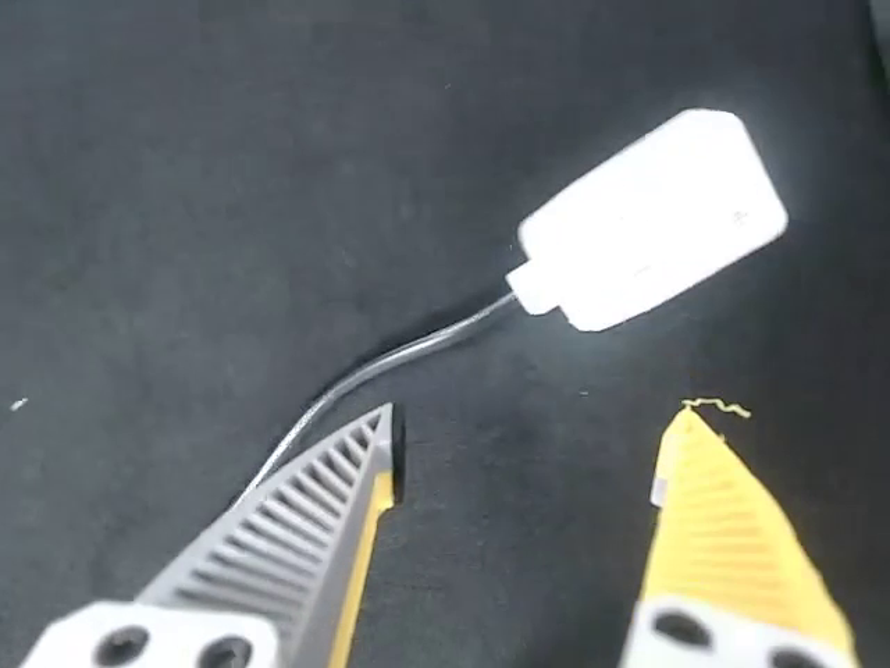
[INFO] range to the white outlet socket at x=645, y=223 (inches): 5.2
[INFO] width of the white outlet socket at x=645, y=223 in scene (inches): 1.3
